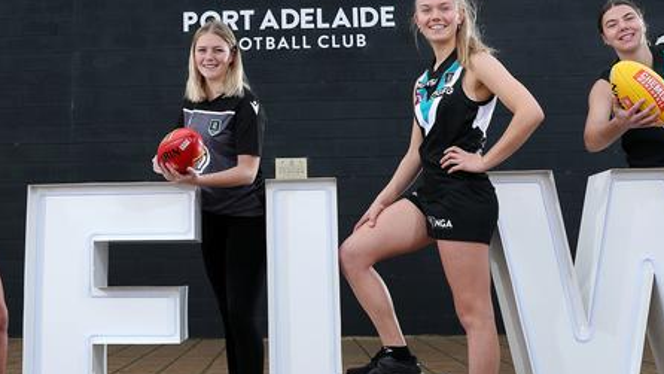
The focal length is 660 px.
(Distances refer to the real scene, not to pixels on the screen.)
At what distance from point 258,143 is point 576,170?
358 cm

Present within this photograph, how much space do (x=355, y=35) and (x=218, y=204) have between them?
325 cm

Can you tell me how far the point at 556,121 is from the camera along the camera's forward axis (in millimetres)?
5088

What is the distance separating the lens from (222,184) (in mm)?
2015

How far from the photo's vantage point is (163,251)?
492 centimetres

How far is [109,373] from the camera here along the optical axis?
12.0ft

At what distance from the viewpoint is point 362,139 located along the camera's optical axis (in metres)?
5.04

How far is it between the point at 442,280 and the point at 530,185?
312 centimetres

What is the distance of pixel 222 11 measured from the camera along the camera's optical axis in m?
5.06

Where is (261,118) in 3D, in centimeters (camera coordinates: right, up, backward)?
(-24, 23, -223)

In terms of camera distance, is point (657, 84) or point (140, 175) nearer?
point (657, 84)

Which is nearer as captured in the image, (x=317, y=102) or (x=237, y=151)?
(x=237, y=151)

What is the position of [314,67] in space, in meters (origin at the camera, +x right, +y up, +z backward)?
(-0.13, 0.93, -5.07)

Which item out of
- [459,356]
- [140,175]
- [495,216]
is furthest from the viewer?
[140,175]

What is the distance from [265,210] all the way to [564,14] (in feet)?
13.1

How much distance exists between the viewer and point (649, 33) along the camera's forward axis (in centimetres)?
512

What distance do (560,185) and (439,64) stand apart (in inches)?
136

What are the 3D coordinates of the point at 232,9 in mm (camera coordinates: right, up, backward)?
(-780, 1397, -5070)

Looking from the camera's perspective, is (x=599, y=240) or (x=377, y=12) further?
(x=377, y=12)

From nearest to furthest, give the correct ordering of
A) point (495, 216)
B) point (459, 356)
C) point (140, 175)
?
point (495, 216)
point (459, 356)
point (140, 175)

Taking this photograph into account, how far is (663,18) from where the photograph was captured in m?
5.16

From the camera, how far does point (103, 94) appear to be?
4979mm

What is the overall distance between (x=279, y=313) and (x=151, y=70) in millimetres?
3623
